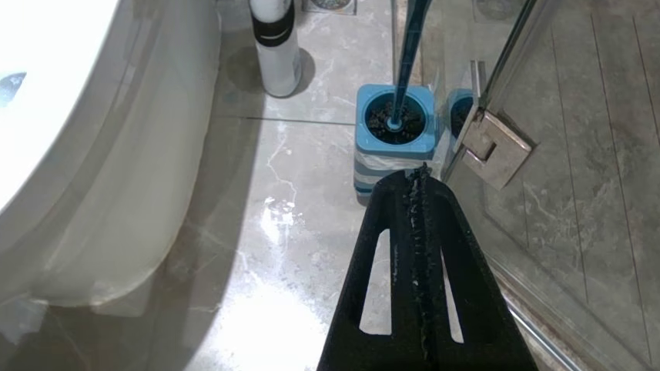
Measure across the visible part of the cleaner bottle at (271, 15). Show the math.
Real size ~ 6.2 cm
Endpoints: (251, 18), (294, 12)
Size in the image = sqrt((294 - 251)**2 + (18 - 12)**2) = 43 px
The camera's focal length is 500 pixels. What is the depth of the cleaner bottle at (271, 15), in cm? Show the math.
Depth = focal length * real size / size in the image = 500 * 6.2 / 43 = 72.1 cm
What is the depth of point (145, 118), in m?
0.54
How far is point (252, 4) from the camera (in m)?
0.66
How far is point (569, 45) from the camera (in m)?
0.35
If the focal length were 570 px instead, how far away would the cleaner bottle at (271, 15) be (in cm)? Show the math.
Depth = focal length * real size / size in the image = 570 * 6.2 / 43 = 82.2 cm
